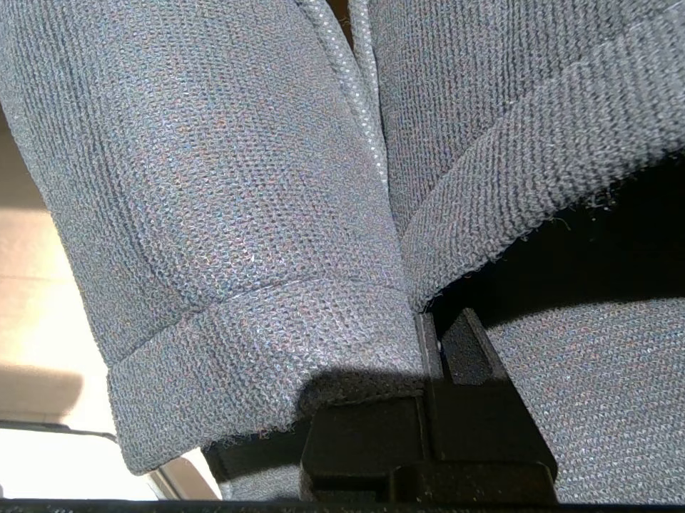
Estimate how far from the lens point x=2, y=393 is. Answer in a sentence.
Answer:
Relative to the camera, point x=2, y=393 sits at a depth of 659 mm.
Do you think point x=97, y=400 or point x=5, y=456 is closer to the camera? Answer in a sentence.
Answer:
Looking at point x=97, y=400 and point x=5, y=456, the camera sits closer to point x=5, y=456.
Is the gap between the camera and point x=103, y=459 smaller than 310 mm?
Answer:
No
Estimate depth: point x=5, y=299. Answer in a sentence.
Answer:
In this image, the depth of point x=5, y=299 is roughly 714 mm.
